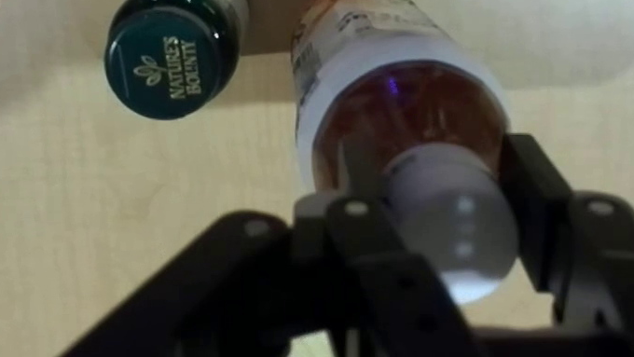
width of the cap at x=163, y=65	0.04 m.
